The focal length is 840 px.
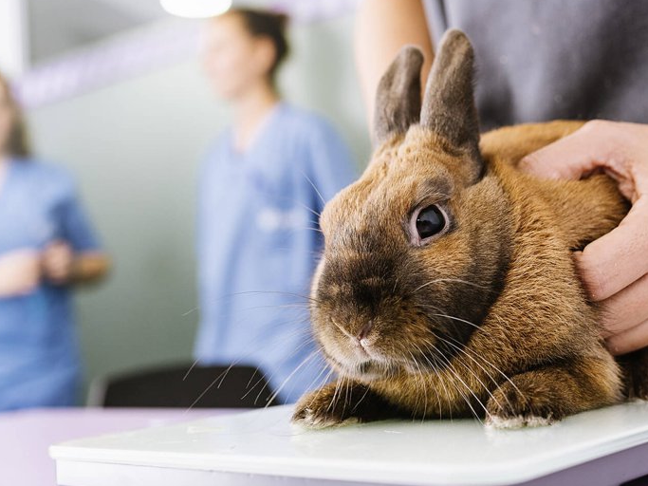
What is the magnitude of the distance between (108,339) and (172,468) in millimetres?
3207

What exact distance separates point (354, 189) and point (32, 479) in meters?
0.40

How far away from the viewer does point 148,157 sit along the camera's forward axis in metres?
3.55

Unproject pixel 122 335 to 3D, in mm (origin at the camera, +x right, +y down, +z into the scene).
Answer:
(-837, 387, 3583)

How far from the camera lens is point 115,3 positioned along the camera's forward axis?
3.77 m

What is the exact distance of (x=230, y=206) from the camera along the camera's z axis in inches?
116

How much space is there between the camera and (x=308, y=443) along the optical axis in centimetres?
56

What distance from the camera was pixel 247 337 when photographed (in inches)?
110

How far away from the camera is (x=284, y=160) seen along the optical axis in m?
2.79

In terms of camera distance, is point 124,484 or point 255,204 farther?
point 255,204

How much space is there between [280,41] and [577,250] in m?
2.45

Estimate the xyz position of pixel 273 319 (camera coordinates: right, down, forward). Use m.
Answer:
(-0.16, 0.24, 2.67)

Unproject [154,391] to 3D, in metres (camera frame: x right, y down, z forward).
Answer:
(-0.38, 0.34, 1.94)

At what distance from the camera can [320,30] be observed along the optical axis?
2981 millimetres

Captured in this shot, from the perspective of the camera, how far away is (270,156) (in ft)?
9.28

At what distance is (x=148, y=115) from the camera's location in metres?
3.54

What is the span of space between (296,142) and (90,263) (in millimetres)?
1248

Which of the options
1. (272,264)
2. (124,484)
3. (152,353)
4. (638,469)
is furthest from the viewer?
(152,353)

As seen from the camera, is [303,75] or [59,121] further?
[59,121]

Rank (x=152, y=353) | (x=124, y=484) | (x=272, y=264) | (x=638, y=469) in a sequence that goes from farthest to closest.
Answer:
1. (x=152, y=353)
2. (x=272, y=264)
3. (x=124, y=484)
4. (x=638, y=469)

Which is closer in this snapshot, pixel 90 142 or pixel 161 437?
pixel 161 437

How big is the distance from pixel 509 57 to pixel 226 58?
2.12m

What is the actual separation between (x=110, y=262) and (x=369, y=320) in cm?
315
